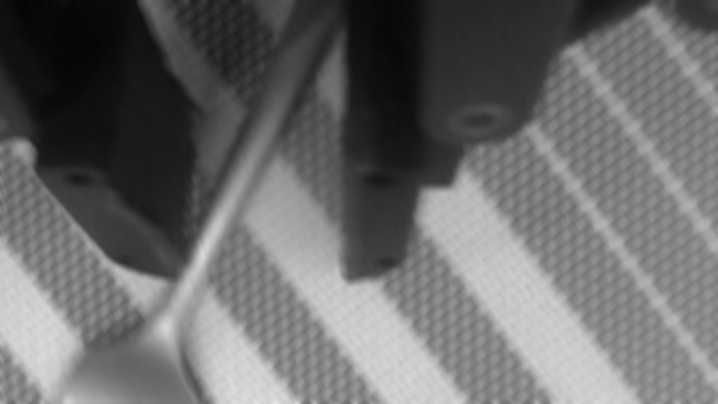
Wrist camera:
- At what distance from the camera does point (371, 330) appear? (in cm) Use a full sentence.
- Point (371, 330) sits 11.0 cm from the camera.
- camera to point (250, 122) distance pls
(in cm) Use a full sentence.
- In this image, the depth of point (250, 122) is roughly 10.3 cm.
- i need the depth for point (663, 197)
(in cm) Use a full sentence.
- Point (663, 197) lies at roughly 10.9 cm from the camera.
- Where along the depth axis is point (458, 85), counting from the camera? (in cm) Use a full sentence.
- The image puts point (458, 85) at a depth of 6.8 cm.
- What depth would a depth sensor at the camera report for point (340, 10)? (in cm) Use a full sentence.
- Measured from the camera, point (340, 10) is 9.7 cm away.
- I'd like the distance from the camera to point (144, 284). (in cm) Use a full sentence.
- From the look of it, point (144, 284) is 10.8 cm from the camera.
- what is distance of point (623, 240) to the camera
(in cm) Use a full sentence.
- From the viewpoint of this photo, point (623, 240) is 11.0 cm away.
